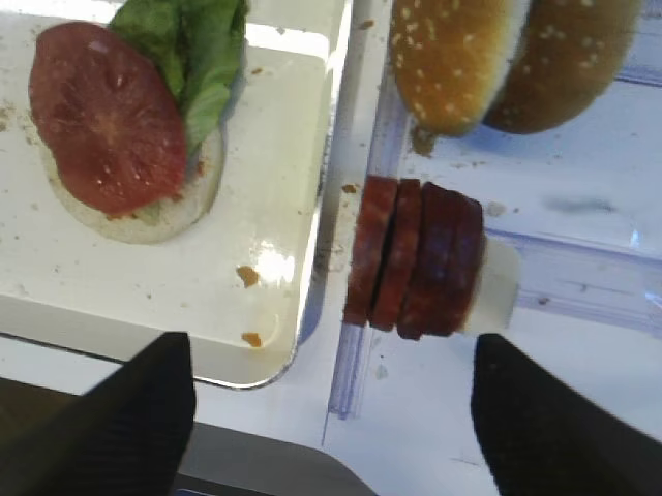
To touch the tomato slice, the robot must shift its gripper 9.5 centimeters left, 4.0 centimeters up and 12.0 centimeters forward.
